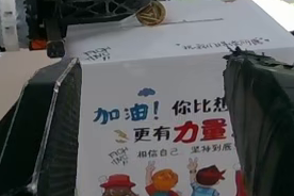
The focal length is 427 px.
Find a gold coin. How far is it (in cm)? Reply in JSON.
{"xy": [149, 13], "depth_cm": 33.3}
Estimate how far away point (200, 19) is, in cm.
33.3
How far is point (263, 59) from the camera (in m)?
0.091
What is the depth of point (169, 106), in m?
0.297
